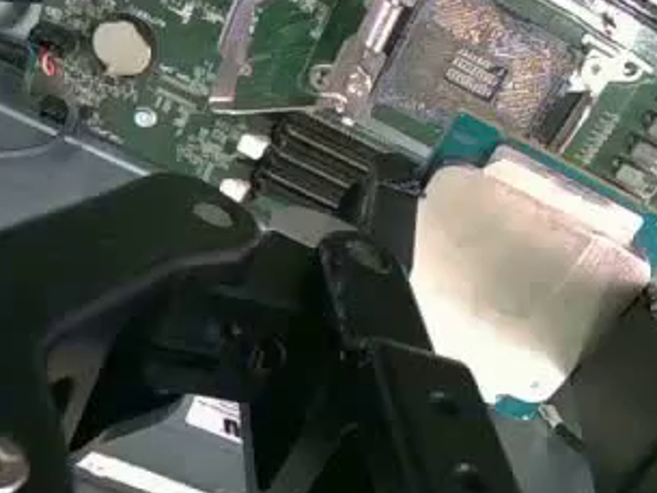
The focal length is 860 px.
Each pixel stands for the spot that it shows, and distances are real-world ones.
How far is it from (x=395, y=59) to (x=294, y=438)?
0.22 m

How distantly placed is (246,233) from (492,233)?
47mm

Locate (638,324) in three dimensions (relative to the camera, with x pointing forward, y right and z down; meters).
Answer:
(0.138, 0.052, 0.013)

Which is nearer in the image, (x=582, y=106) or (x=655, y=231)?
(x=655, y=231)

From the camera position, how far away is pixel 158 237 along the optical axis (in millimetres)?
97

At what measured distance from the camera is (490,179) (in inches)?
5.30

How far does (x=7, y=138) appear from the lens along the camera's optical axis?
0.32 metres

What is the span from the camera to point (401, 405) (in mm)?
81

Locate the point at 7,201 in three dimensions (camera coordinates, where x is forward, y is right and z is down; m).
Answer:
(0.297, -0.103, -0.014)

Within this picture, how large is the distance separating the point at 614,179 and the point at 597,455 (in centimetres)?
20.3

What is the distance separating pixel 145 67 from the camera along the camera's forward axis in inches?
12.61

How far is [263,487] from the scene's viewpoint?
10.3 centimetres

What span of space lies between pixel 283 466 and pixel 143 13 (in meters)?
0.24

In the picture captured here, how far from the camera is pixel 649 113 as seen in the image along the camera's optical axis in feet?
0.99

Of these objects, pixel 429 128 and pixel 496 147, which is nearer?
pixel 496 147

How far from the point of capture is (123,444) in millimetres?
229

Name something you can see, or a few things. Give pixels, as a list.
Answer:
- cpu cover [248,16]

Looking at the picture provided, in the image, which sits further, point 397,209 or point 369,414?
point 397,209
